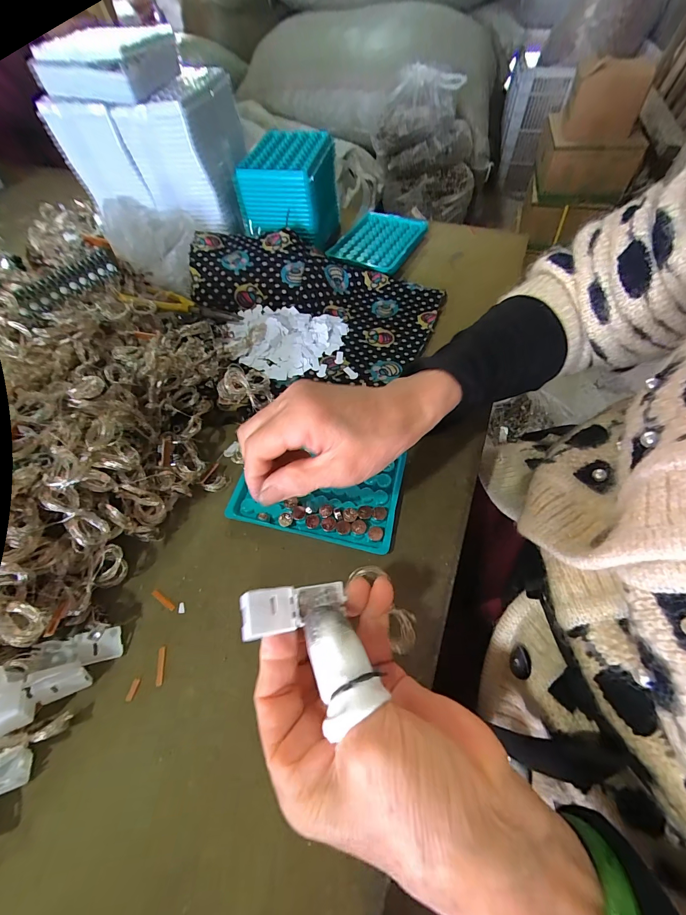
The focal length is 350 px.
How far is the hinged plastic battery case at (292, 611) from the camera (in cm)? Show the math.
Edges: (241, 617), (345, 602)
Physical size ≈ 5.2 cm
Apparent size = sqrt((345 - 241)^2 + (617 - 602)^2) = 105 px
Distance from the camera = focal length * physical size / apparent size = 350 * 5.2 / 105 = 17.3 cm
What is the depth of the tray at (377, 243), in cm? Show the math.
Edges: (326, 255), (428, 223)
Physical size ≈ 14.4 cm
Apparent size = sqrt((428 - 326)^2 + (255 - 223)^2) = 107 px
Distance from the camera = focal length * physical size / apparent size = 350 * 14.4 / 107 = 47.1 cm
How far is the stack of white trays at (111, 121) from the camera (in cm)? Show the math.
Edges: (38, 116), (239, 116)
Physical size ≈ 23.8 cm
Apparent size = 239 - 38 = 201 px
Distance from the camera = focal length * physical size / apparent size = 350 * 23.8 / 201 = 41.4 cm
